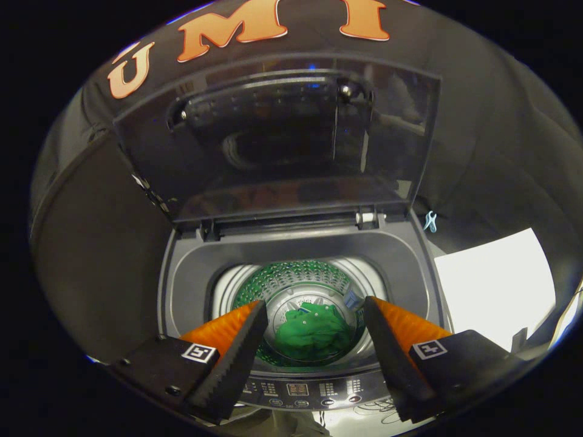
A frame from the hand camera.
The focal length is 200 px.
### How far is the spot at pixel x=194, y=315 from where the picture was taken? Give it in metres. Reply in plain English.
The camera sees the spot at pixel x=194, y=315 at a depth of 0.235 meters.

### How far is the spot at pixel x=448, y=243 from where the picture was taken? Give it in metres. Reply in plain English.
From where the picture was taken, the spot at pixel x=448, y=243 is about 1.013 meters away.

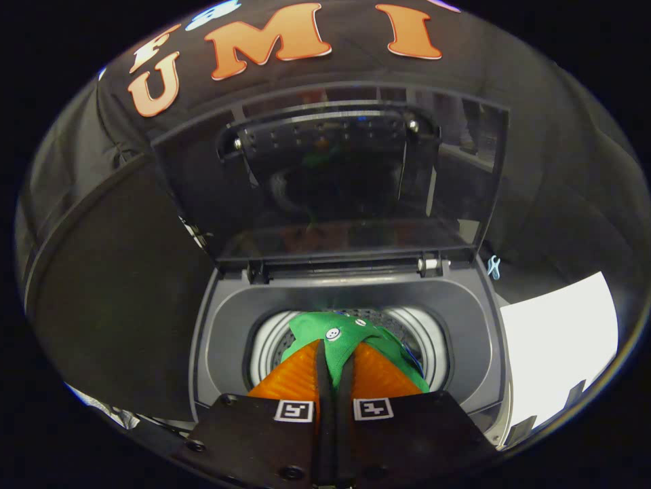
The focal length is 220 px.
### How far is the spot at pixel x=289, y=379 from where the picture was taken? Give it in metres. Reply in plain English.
The camera sees the spot at pixel x=289, y=379 at a depth of 0.088 meters.

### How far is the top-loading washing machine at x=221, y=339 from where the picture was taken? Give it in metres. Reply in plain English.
From where the picture was taken, the top-loading washing machine at x=221, y=339 is about 0.241 meters away.

